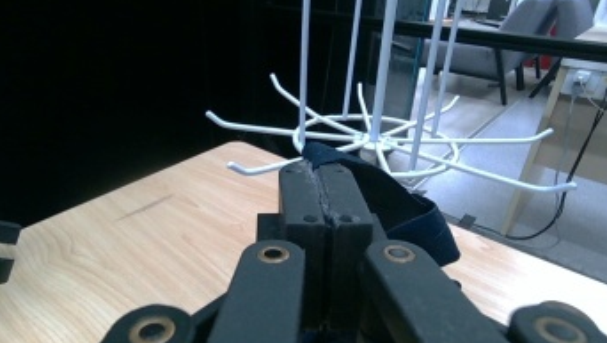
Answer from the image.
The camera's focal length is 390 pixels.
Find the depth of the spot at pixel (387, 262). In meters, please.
about 0.070 m

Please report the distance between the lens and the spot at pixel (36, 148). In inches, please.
about 37.1 in

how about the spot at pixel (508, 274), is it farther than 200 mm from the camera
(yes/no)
yes

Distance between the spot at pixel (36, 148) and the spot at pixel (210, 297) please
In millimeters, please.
about 830 mm

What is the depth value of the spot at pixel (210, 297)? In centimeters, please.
about 38.5 cm

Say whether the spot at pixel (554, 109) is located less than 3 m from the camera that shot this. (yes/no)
yes

